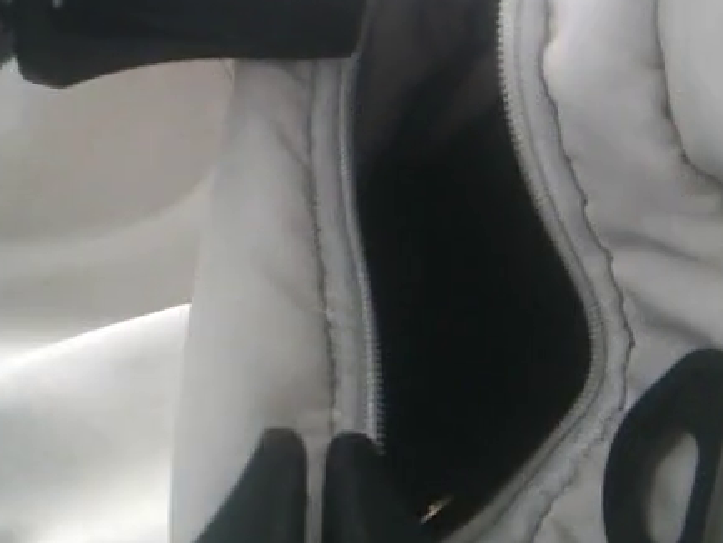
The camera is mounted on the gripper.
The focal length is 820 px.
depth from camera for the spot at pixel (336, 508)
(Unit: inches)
The depth is 3.8 in.
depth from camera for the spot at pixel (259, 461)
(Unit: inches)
The depth is 4.1 in.
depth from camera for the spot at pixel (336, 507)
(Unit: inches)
The depth is 3.8 in.
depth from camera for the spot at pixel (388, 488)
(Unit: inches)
The depth is 3.9 in.
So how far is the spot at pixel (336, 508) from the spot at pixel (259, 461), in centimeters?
Roughly 1.3 cm in a straight line.
